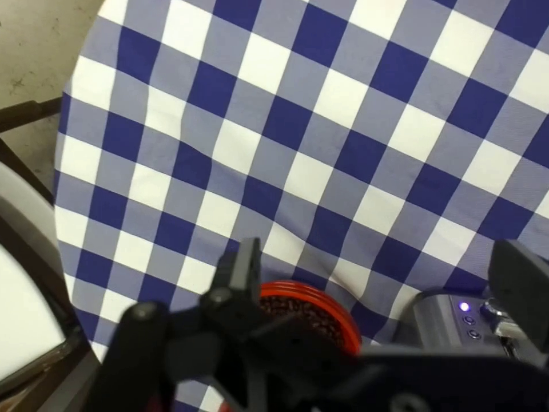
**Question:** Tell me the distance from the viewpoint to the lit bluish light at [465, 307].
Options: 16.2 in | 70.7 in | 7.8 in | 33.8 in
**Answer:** 16.2 in

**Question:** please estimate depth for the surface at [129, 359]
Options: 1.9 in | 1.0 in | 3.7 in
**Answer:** 3.7 in

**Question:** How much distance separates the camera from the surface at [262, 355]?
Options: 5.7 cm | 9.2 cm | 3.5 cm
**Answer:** 9.2 cm

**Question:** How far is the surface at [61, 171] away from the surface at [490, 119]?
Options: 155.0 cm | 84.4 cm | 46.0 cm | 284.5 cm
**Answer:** 46.0 cm

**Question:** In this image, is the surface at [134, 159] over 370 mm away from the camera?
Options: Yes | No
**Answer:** Yes

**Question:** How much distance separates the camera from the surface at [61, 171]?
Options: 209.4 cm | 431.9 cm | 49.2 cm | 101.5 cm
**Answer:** 49.2 cm

